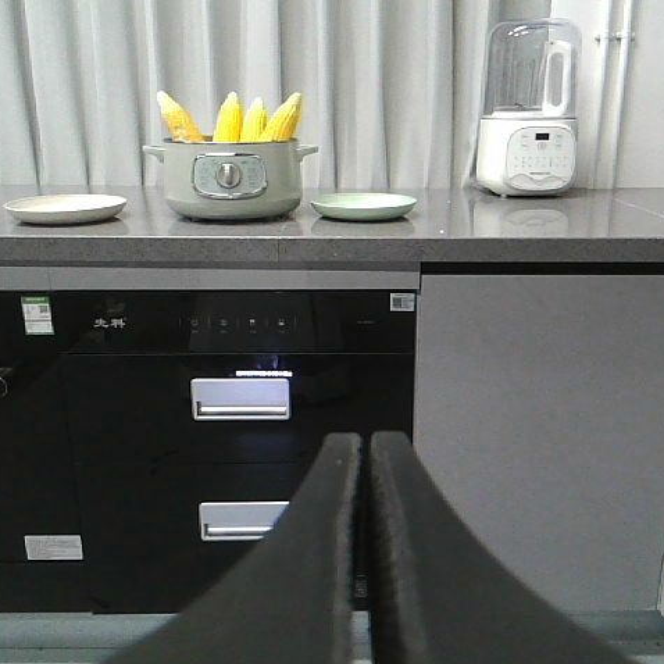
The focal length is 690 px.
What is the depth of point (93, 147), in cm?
166.1
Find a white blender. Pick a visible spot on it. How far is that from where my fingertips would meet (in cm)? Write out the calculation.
Where the fingertips would meet: pixel (369, 483), depth: about 12.0 cm
White blender: pixel (527, 124), depth: about 143.7 cm
Forward = object depth - fingertip depth = 143.7 - 12.0 = 131.7 cm
Right of the fingertips: about 32.8 cm
Down from the fingertips: about -42.0 cm
Straight-line distance = sqrt(forward^2 + right^2 + down^2) = sqrt(131.7^2 + 32.8^2 + (-42.0)^2) = 142.1 cm
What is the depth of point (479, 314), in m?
1.119
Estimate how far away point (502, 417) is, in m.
1.176
